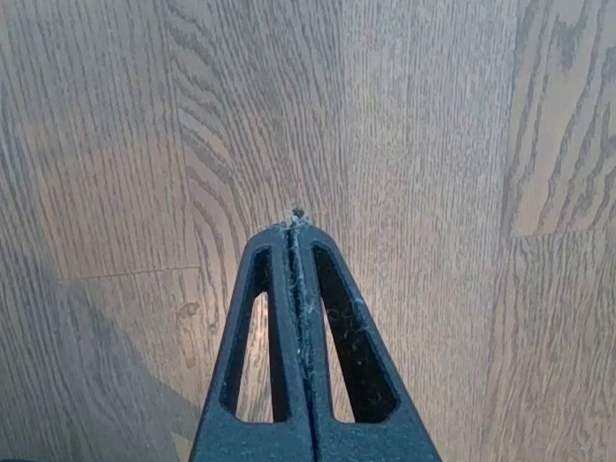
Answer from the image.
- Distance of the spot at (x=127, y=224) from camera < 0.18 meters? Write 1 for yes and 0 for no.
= 0
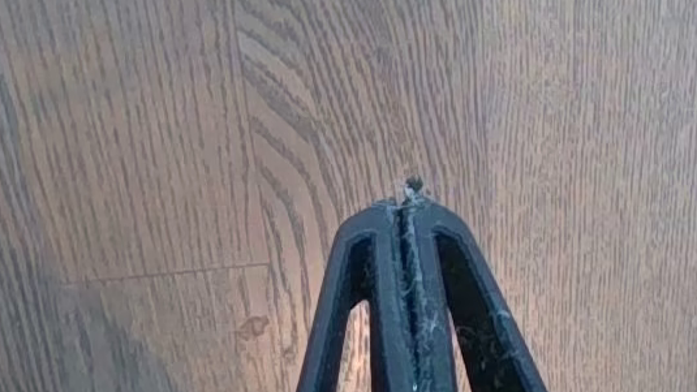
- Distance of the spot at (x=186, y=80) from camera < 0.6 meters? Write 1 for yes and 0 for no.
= 1
